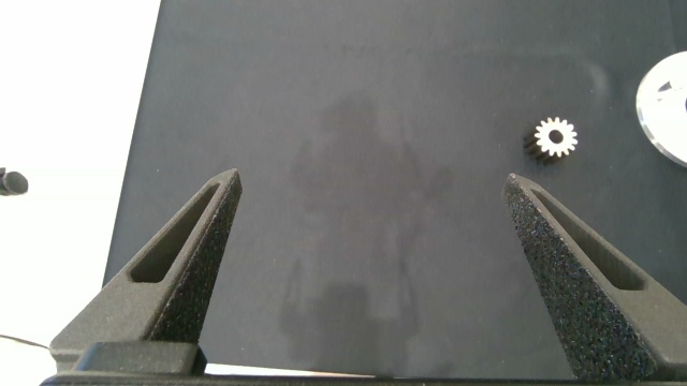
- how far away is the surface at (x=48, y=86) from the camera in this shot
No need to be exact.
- Approximately 40 centimeters.
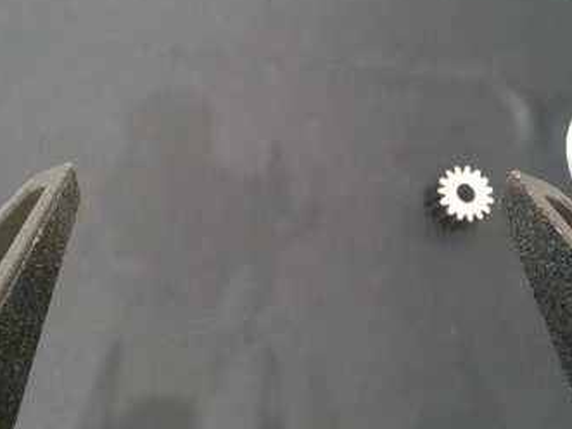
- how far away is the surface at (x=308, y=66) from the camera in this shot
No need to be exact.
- Approximately 45 centimeters.
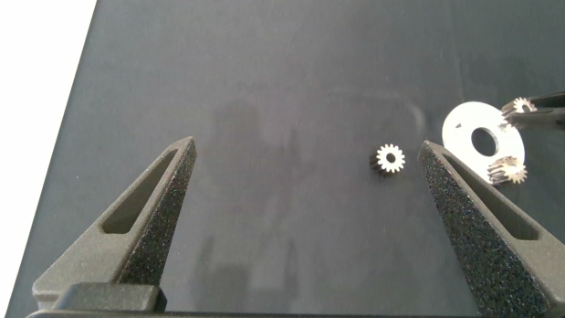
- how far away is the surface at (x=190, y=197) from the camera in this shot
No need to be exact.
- Approximately 39 centimeters.
